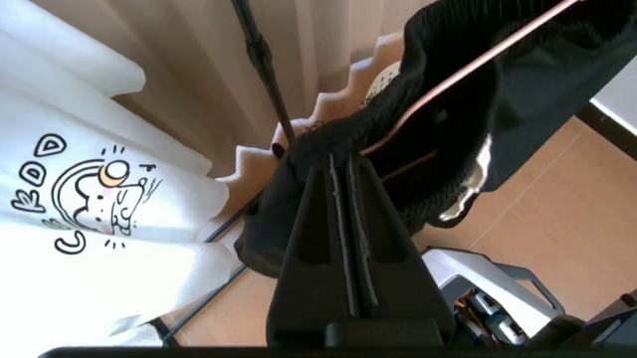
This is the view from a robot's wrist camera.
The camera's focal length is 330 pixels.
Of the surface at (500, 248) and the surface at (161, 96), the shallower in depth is the surface at (161, 96).
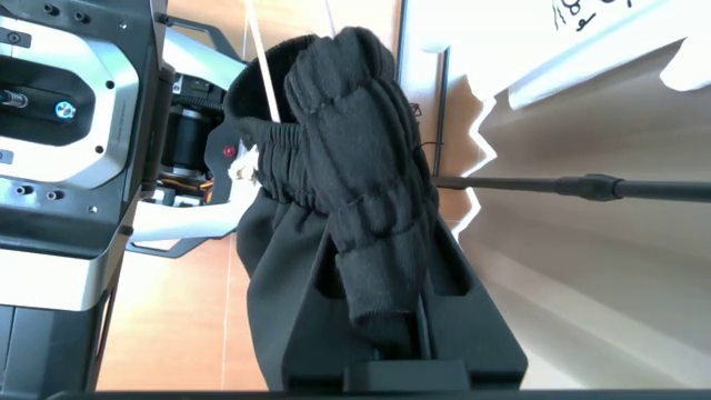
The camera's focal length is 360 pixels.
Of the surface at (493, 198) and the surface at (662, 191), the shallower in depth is the surface at (662, 191).
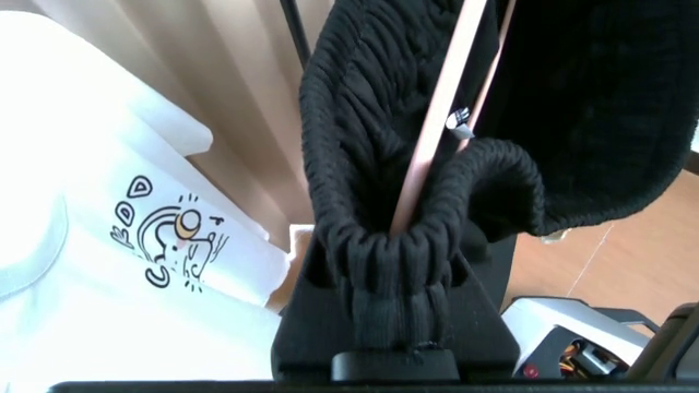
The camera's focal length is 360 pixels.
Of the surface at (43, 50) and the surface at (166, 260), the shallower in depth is the surface at (43, 50).
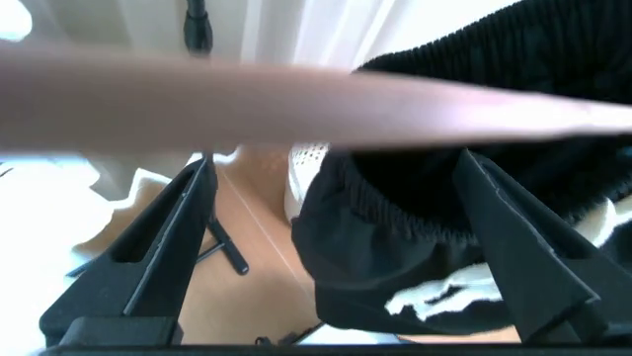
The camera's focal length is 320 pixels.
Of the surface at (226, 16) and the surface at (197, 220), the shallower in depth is the surface at (197, 220).
